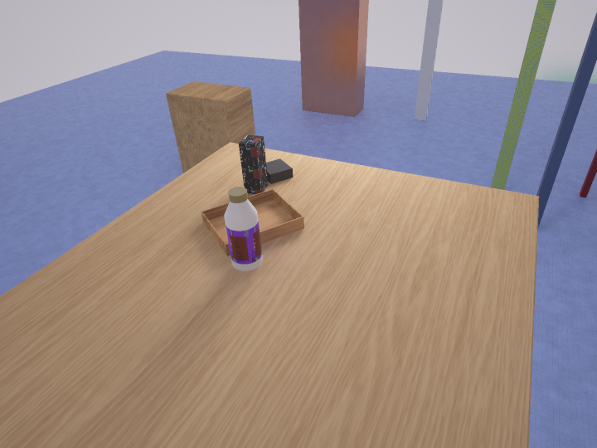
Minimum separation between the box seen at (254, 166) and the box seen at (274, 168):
0.7 cm
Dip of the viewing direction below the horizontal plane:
34°
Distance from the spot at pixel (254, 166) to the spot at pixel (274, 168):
9.8 cm
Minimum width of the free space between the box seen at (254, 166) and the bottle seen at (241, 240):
20.2 cm
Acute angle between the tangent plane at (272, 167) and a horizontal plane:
0°
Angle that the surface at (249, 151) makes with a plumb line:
0°
